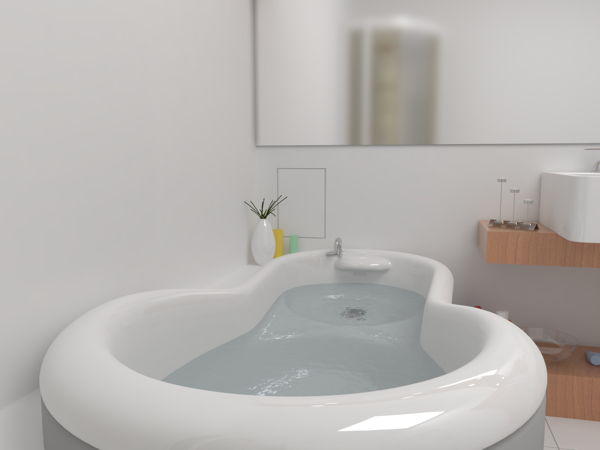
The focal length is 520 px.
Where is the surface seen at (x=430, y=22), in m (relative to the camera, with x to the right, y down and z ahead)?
(0.57, -0.87, 2.24)

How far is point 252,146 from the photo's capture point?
246cm

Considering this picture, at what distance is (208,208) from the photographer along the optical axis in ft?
6.50

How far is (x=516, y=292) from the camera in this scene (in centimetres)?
231

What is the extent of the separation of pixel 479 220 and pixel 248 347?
128 cm

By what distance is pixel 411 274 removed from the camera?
2.19m

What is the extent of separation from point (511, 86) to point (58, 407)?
6.82ft

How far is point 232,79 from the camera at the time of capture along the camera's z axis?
219 centimetres

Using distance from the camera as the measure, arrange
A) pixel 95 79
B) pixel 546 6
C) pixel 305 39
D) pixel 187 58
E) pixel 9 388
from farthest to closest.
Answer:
pixel 305 39 > pixel 546 6 > pixel 187 58 > pixel 95 79 > pixel 9 388

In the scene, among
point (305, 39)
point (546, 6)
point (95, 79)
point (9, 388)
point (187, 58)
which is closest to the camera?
point (9, 388)

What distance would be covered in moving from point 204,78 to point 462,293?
1455mm

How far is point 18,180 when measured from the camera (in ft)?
3.48

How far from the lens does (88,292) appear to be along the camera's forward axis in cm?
129

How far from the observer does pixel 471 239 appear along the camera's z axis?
232 cm

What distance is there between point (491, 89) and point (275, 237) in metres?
1.16

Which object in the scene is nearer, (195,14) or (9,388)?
(9,388)

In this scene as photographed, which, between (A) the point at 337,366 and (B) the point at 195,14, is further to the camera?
(B) the point at 195,14

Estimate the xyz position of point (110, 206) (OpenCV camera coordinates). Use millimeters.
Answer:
(-500, -49, 1371)

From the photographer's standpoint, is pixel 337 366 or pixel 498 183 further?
pixel 498 183

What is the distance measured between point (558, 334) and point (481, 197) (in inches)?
25.9

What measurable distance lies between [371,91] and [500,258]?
928 mm

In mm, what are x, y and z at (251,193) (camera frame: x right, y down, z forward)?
(-231, -148, 2456)

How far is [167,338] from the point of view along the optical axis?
1355mm
